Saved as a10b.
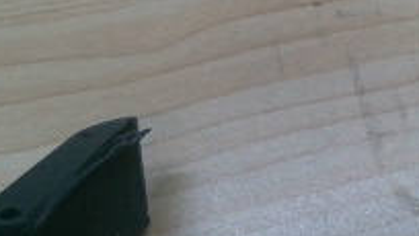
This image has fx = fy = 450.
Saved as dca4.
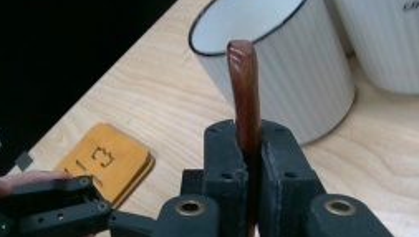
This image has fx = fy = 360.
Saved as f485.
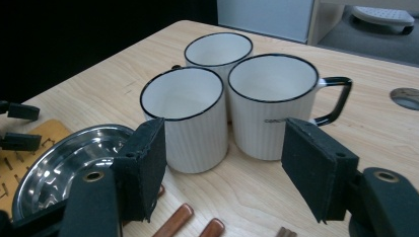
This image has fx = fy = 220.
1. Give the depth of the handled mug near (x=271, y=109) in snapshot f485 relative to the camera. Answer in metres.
0.198 metres
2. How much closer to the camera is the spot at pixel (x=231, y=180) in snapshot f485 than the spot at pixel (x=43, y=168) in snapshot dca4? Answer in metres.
0.206 metres
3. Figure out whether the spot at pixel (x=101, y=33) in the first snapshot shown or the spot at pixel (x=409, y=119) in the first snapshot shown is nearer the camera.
The spot at pixel (x=409, y=119) in the first snapshot shown
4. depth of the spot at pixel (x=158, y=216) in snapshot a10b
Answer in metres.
0.103 metres
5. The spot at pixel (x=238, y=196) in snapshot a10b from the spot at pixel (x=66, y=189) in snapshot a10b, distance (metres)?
0.044 metres
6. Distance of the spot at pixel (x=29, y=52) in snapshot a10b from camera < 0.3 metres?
Yes
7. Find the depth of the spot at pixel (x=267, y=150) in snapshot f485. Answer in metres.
0.242 metres
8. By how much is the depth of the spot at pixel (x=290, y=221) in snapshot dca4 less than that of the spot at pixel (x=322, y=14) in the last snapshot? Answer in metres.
1.346 metres
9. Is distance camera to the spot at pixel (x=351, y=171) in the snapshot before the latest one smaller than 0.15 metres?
No
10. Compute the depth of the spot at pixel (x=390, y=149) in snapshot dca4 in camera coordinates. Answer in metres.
0.214 metres
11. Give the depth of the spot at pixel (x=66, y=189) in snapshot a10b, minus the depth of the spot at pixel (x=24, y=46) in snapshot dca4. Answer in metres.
-1.050 metres
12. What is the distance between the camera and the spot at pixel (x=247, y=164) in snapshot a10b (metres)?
0.105 metres
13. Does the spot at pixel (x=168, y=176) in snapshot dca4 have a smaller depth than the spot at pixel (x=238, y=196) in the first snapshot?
No
